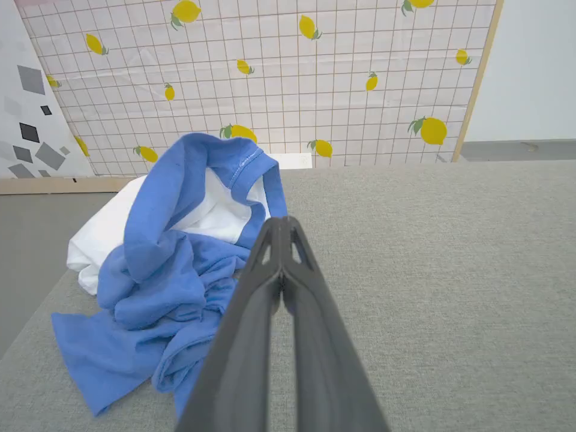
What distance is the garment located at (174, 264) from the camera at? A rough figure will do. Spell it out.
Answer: Two hundred nineteen millimetres
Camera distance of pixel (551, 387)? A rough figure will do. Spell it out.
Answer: Two hundred one millimetres
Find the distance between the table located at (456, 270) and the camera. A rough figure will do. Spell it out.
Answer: Two hundred eighty-one millimetres
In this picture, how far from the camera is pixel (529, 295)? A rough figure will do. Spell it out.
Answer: Two hundred fifty-six millimetres
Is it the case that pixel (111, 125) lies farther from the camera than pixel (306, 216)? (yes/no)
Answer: Yes
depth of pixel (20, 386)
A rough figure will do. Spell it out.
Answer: Two hundred nineteen millimetres
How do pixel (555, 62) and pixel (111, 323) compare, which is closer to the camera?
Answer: Pixel (111, 323)
